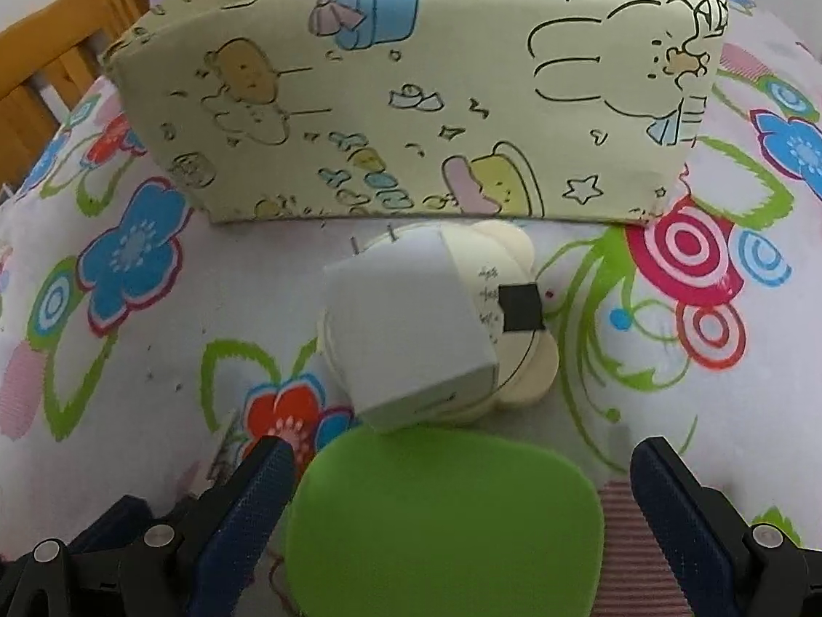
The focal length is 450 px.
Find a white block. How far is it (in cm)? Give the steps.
Position in the image: (406, 340)
Edge pixels: (333, 367), (472, 301)
Size in the image = sqrt((472 - 333)^2 + (367 - 301)^2) = 154 px
True size: about 4.1 cm
Depth = focal length * true size / size in the image = 450 * 4.1 / 154 = 12.0 cm
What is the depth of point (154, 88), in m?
0.105
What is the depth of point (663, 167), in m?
0.133
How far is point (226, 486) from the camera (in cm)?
8.4
